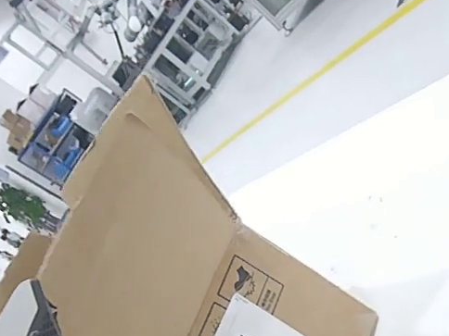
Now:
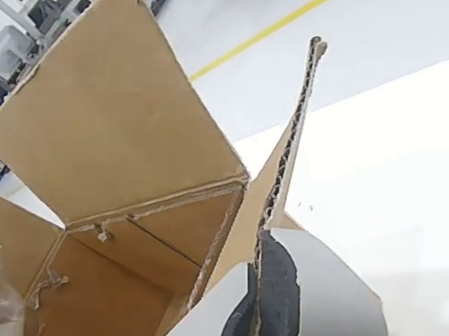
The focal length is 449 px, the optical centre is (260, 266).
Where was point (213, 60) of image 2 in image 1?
[281, 97]
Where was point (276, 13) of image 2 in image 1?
[340, 45]
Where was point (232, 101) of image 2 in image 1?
[302, 132]
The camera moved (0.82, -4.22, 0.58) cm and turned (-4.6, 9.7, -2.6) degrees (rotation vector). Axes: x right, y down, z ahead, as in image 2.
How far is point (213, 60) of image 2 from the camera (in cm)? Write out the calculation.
In image 1: (281, 97)
Lens distortion: small
Corrected for the turn = (281, 97) rotated by (4.6, -9.7, 2.6) degrees = (213, 53)
Disparity in y = 53 - 60 = -7 px, too small to triangulate
Depth by eye: about 287.0 cm
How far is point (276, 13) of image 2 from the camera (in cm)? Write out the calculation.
In image 1: (340, 45)
Lens distortion: too large to triangulate
Depth by eye: about 251.7 cm
